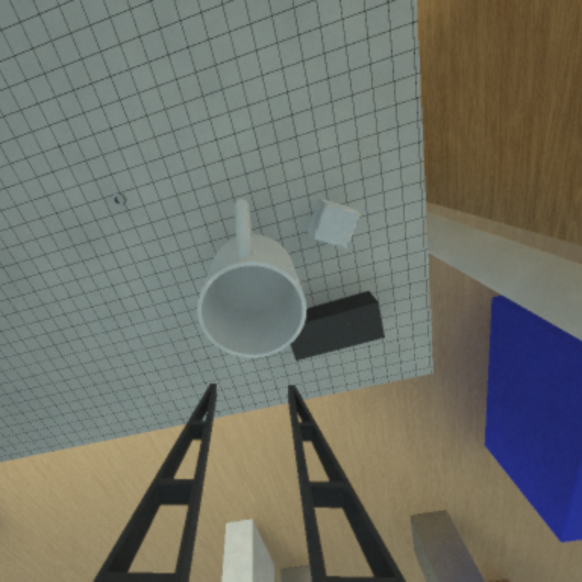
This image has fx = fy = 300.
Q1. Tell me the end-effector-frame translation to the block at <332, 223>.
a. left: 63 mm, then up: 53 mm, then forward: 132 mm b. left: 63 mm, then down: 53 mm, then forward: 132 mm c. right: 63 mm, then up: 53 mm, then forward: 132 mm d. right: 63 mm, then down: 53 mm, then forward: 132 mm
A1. c

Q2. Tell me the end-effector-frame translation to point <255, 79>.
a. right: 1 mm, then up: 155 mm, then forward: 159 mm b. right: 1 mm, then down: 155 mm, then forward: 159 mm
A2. a

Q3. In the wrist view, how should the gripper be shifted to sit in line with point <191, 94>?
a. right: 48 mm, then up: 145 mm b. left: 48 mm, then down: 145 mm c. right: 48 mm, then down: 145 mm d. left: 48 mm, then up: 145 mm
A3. d

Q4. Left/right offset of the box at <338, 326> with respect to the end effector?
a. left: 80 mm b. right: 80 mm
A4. b

